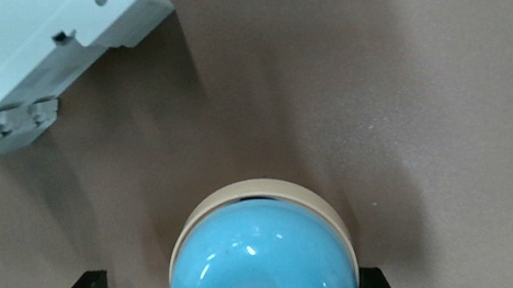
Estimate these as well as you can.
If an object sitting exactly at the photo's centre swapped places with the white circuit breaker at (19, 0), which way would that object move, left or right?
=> left
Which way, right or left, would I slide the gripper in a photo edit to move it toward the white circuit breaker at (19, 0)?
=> left
